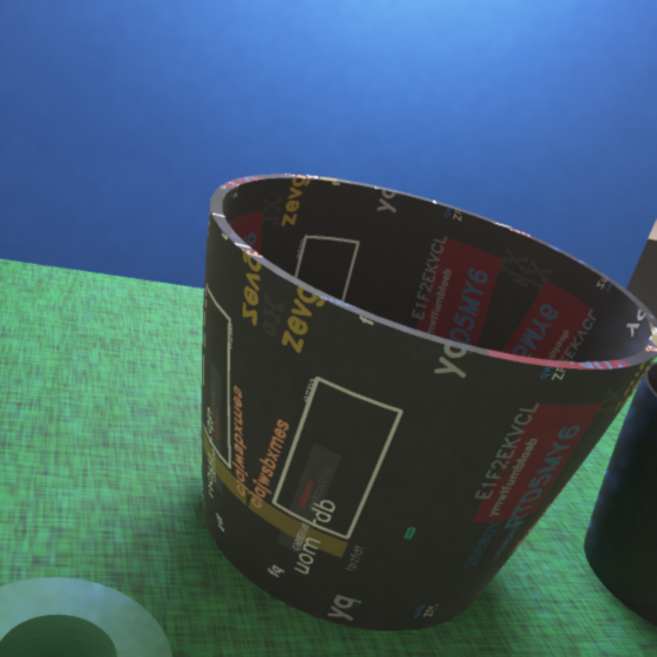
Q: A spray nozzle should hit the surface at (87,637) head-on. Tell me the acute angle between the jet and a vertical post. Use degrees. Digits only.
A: 90
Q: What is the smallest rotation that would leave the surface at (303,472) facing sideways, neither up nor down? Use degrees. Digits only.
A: 11
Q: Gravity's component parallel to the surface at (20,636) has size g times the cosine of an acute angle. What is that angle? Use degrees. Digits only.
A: 0
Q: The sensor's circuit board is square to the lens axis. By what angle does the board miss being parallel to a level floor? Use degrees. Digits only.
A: 67
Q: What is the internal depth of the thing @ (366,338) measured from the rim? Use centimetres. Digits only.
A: 11.6
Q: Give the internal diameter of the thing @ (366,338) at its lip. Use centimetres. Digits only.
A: 15.6
